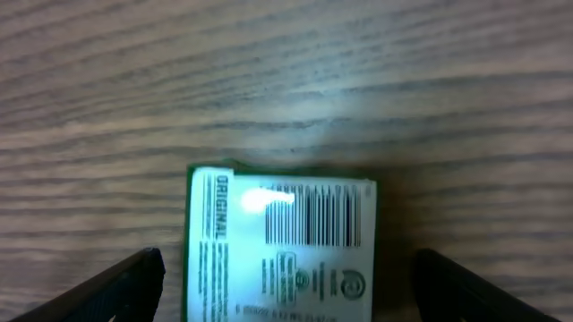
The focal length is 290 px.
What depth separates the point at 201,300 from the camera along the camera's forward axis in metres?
0.08

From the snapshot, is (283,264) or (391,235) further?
(391,235)

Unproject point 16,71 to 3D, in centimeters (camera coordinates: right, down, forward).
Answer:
(-11.4, -3.8, 12.2)

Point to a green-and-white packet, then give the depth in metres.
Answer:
(279, 250), 0.076 metres

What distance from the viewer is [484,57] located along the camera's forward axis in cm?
9.5

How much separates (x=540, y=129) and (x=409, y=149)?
0.134ft

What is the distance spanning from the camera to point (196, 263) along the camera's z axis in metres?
0.08

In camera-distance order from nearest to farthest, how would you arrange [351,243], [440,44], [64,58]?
[351,243]
[440,44]
[64,58]

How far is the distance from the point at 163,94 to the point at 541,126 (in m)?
0.13

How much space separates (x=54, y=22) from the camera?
11.9cm

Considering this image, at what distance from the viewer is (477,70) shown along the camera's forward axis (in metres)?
0.10

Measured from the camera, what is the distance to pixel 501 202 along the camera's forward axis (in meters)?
0.10

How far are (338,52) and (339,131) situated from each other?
0.03 m

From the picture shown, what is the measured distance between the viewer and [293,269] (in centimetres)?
7.6

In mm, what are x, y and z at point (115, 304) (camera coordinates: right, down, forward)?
(-42, 36, 72)

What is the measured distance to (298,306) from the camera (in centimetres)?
7.5

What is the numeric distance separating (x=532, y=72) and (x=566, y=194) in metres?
0.04
